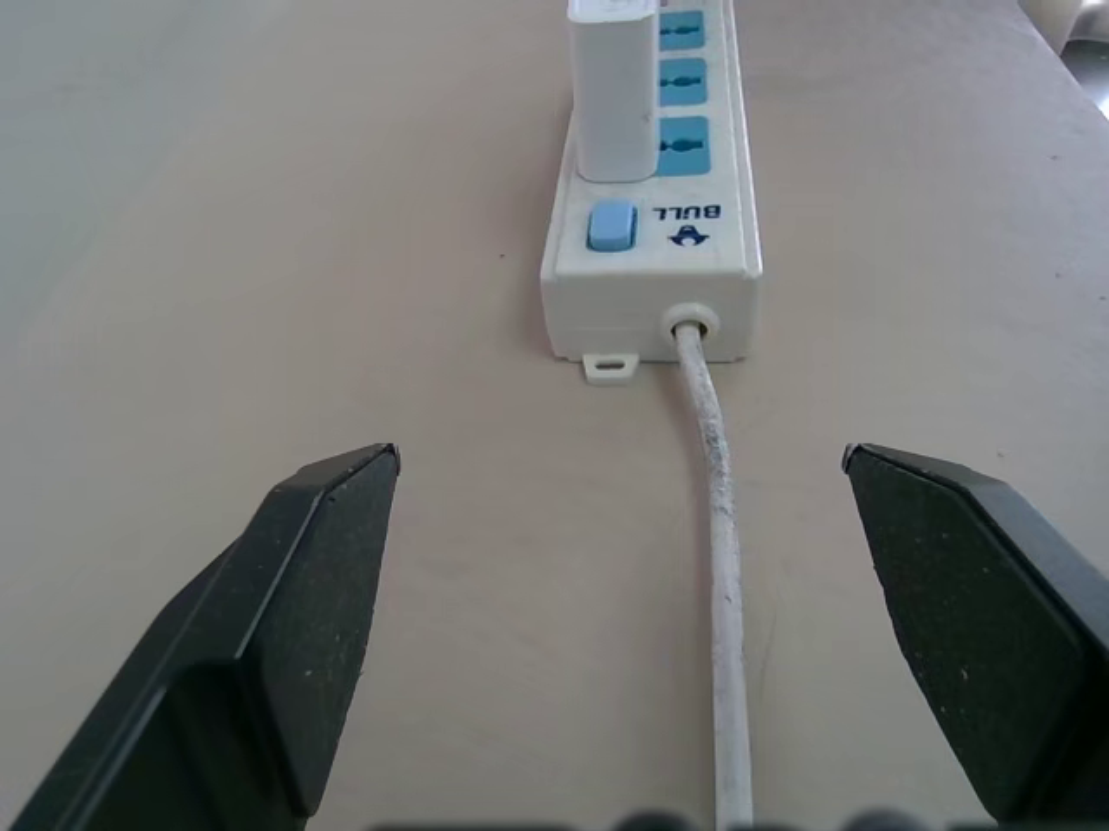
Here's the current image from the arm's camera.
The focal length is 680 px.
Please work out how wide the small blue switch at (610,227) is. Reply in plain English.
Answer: Approximately 13 mm.
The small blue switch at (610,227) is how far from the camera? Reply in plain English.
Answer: Its depth is about 185 mm.
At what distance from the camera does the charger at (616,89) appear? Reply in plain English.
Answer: Roughly 181 mm.
